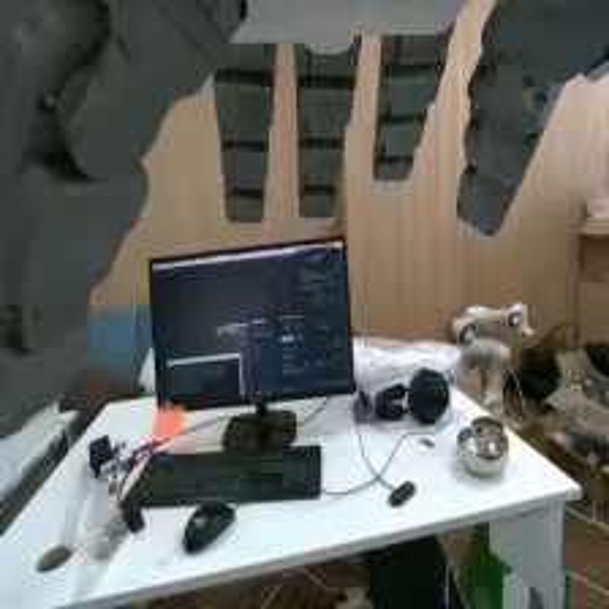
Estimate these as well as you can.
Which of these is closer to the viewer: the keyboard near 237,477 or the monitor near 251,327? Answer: The keyboard.
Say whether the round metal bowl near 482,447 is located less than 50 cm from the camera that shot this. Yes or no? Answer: No.
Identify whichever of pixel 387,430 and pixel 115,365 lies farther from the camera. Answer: Pixel 115,365.
